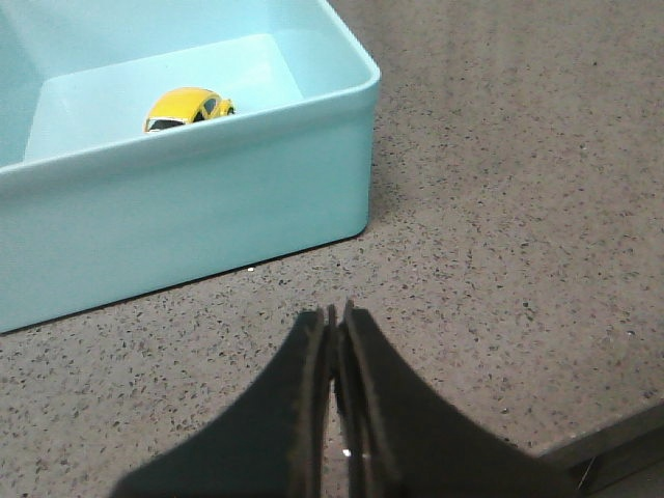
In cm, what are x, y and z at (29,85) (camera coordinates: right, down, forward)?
(-26.1, -12.1, 44.2)

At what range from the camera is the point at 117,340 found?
10.54 inches

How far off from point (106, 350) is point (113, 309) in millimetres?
26

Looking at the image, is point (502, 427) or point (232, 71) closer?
point (502, 427)

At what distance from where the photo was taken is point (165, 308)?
27.9cm

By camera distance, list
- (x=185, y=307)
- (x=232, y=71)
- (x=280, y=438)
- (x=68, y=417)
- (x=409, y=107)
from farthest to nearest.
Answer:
(x=232, y=71), (x=409, y=107), (x=185, y=307), (x=68, y=417), (x=280, y=438)

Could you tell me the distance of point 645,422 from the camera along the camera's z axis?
21.9 centimetres

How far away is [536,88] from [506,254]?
0.179 m

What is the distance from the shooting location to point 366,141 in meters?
0.250

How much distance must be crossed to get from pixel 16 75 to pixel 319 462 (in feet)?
1.454

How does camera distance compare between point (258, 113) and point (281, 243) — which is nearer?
point (258, 113)

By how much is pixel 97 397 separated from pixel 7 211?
0.315ft

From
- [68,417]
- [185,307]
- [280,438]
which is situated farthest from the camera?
[185,307]

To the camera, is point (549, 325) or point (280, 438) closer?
point (280, 438)

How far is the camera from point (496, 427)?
0.718 feet

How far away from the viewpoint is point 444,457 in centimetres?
6.4

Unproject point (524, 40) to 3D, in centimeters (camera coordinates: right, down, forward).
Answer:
(17.0, -16.4, 45.5)

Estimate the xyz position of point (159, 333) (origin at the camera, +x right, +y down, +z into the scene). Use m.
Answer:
(-0.091, 0.057, 0.268)

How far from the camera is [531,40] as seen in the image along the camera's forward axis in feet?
1.489

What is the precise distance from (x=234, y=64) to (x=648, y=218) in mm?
353

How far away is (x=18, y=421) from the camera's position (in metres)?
0.240

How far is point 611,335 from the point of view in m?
0.242

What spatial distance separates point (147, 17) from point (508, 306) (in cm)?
40.7
